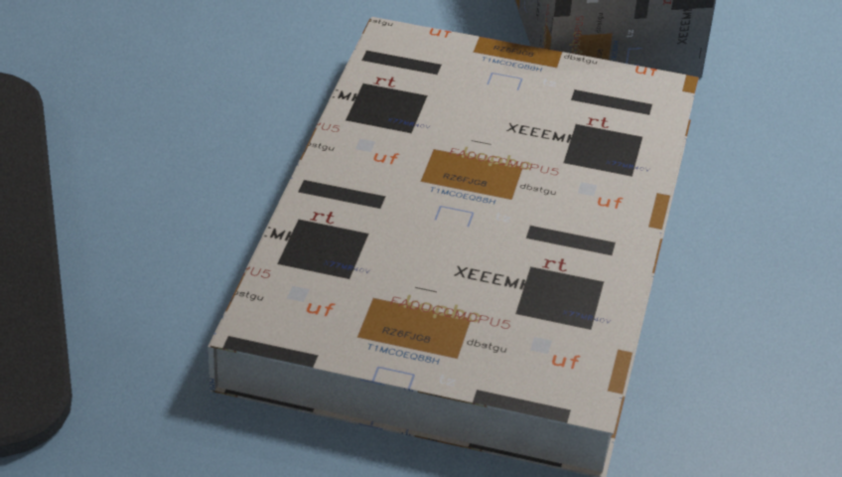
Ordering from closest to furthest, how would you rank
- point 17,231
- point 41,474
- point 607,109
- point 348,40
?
point 41,474 < point 17,231 < point 607,109 < point 348,40

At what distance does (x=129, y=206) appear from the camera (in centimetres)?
74.4

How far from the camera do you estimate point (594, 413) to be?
0.636 metres

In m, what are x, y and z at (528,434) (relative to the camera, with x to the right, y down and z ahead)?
(0.038, 0.069, 0.644)

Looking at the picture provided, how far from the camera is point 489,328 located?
0.666 meters

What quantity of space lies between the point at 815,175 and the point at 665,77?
76 millimetres

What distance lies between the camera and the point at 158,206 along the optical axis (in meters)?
0.745

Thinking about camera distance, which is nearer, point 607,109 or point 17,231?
point 17,231

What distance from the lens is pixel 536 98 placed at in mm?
771

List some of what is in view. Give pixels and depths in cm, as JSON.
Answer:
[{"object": "book", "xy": [465, 247], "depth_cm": 69.8}]

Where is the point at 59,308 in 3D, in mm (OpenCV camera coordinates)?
(-136, 26, 684)

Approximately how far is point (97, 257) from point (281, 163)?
0.305 ft

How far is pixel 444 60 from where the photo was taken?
31.04 inches

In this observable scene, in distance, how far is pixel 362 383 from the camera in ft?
2.127

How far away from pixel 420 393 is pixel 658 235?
127 mm

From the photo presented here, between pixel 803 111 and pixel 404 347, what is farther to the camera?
pixel 803 111

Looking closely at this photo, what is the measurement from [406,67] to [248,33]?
0.307ft

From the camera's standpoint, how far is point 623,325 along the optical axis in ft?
2.198
